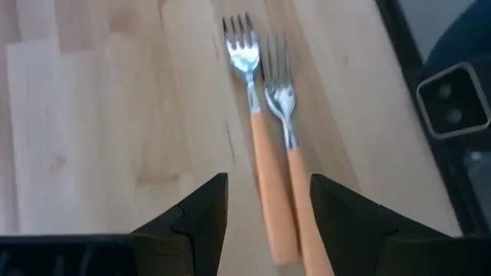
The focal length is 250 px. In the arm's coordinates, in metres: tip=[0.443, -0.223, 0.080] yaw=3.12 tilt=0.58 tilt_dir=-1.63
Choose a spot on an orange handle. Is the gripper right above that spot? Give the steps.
Orange handle: at (277, 211)
Spot straight below the gripper: (260, 189)
Gap right in the picture ≈ 0.012 m
Gap up in the picture ≈ -0.016 m
Picture right, in the arm's axes = (cos(yaw), sin(yaw)) = (cos(3.12), sin(3.12)) = (-1.000, 0.022)
Picture up, in the arm's axes = (-sin(yaw), cos(yaw)) = (-0.022, -1.000)
Move = gap right × picture right + gap up × picture up = 0.012 × (-1.000, 0.022) + (-0.016) × (-0.022, -1.000) = (-0.012, 0.016) m
New position = tip + move = (0.443, -0.223) + (-0.012, 0.016) = (0.431, -0.207) m
Length of the move = √((-0.012)² + 0.016²) = 0.02000 m
Lined up (within 0.02 m)? 0.02000 ≥ 0.02, so no
